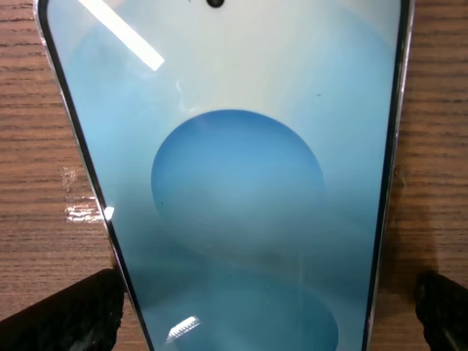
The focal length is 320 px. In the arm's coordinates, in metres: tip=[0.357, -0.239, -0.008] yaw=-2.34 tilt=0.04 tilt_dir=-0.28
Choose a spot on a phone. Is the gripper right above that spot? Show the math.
Phone: pixel (232, 96)
Where the gripper would land: (272, 288)
Gap right in the picture ≈ -0.008 m
Gap up in the picture ≈ 0.057 m
Picture right, in the arm's axes = (cos(yaw), sin(yaw)) = (cos(-2.34), sin(-2.34)) = (-0.696, -0.718)
Picture up, in the arm's axes = (-sin(yaw), cos(yaw)) = (0.718, -0.696)
Move = gap right * picture right + gap up * picture up = -0.008 * (-0.696, -0.718) + 0.057 * (0.718, -0.696) = (0.046, -0.034) m
Target = tip + move = (0.357, -0.239) + (0.046, -0.034) = (0.403, -0.273) m
Length of the move = sqrt(0.046^2 + (-0.034)^2) = 0.057 m
Lined up (within 0.02 m)? 0.057 >= 0.02, so no
